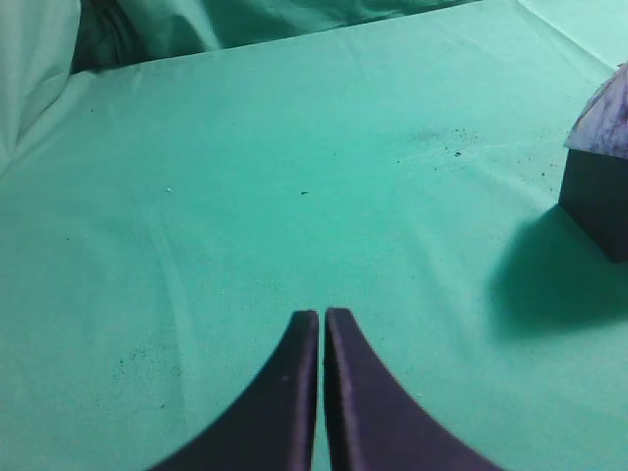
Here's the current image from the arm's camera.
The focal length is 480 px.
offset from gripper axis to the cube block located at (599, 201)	6.5 inches to the right / 0.8 inches down
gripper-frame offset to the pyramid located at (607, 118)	6.1 inches to the right / 1.2 inches up / 6.5 inches forward
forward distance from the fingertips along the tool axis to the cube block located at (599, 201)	6.9 inches
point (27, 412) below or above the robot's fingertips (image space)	below
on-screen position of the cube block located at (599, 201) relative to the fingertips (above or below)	above
